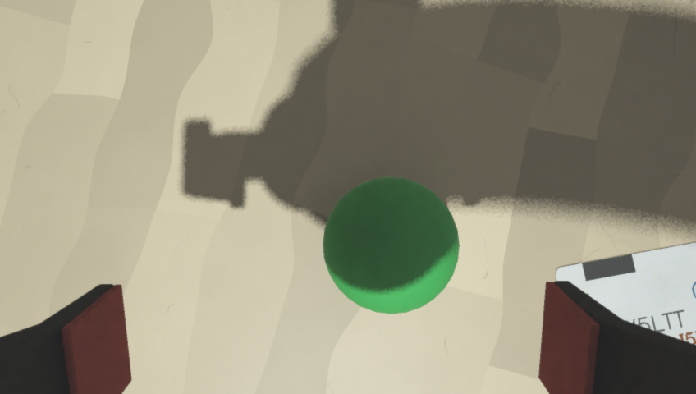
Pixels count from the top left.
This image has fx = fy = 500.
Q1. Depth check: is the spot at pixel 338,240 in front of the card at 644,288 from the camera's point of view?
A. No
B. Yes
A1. B

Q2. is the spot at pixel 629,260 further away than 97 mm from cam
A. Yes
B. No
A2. A

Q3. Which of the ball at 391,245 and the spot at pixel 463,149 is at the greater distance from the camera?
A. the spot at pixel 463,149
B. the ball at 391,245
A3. A

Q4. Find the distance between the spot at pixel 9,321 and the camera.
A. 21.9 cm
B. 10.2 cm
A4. A

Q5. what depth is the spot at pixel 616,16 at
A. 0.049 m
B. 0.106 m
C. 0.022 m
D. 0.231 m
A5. D

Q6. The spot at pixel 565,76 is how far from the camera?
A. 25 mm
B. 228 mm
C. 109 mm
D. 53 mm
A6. B

